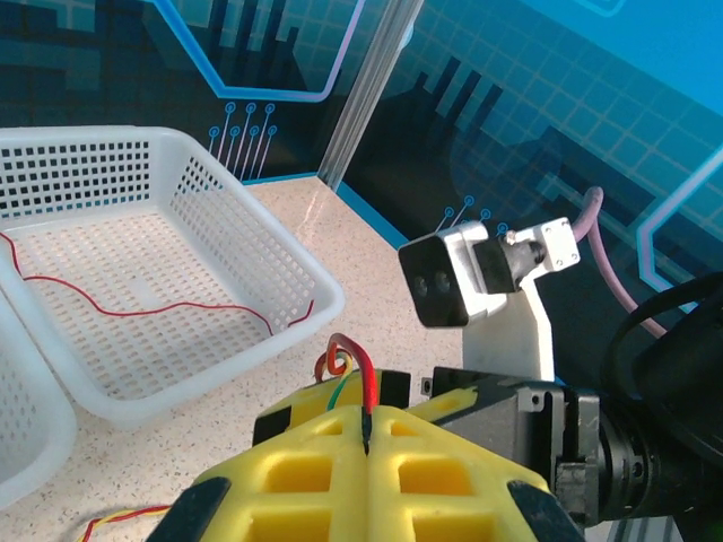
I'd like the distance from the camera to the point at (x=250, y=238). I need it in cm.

~52.4cm

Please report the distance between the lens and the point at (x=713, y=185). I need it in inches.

~20.9in

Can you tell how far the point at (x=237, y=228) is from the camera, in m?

~0.532m

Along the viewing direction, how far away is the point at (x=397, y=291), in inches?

~27.2in

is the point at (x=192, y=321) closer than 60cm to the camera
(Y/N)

Y

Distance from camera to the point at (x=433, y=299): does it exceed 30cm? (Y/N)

N

